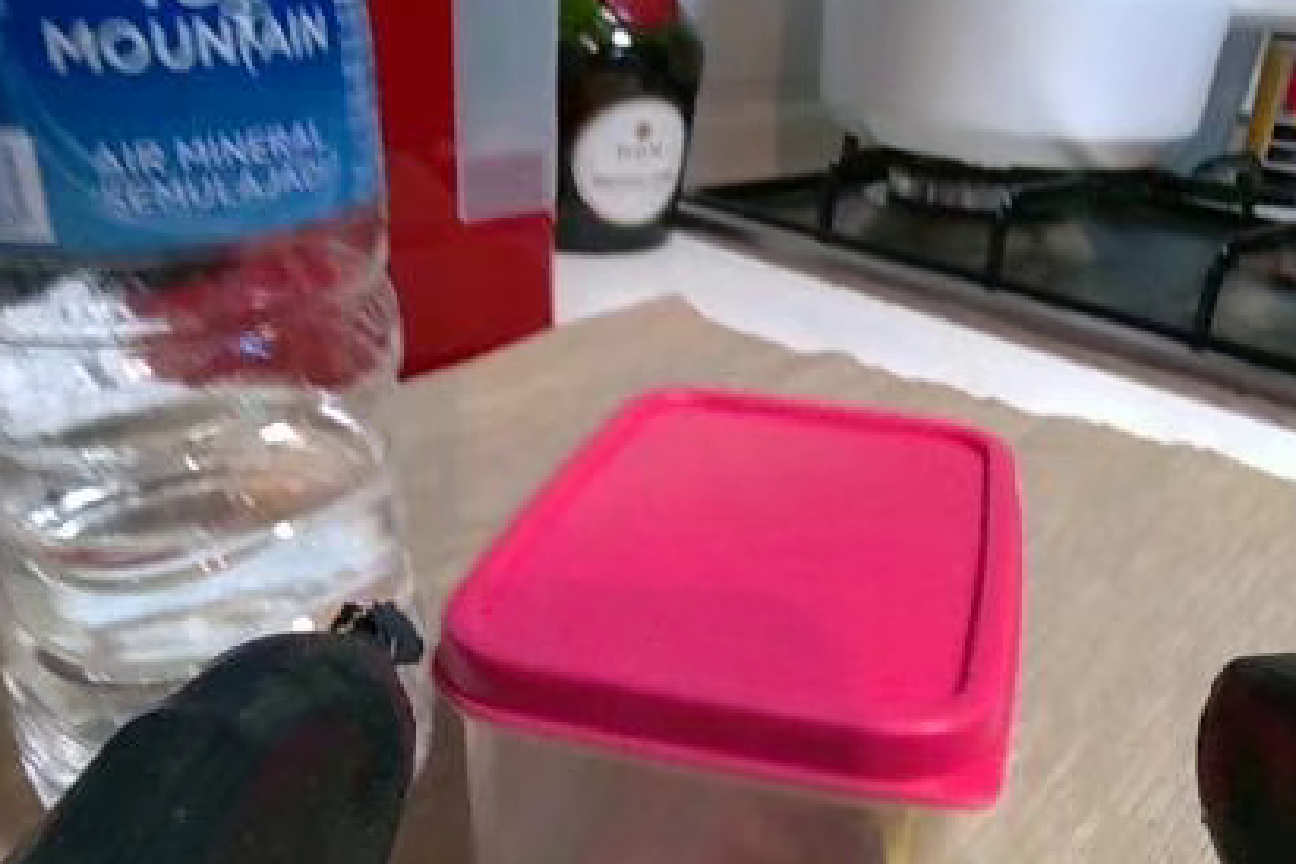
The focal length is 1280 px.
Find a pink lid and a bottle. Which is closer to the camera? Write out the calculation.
Pink lid: at (767, 588), depth ≈ 14.7 cm
Bottle: at (625, 36), depth ≈ 52.9 cm
Comparison: 14.7 < 52.9
Answer: pink lid
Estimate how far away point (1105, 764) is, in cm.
23.0
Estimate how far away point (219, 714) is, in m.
0.075
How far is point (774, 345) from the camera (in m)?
0.454
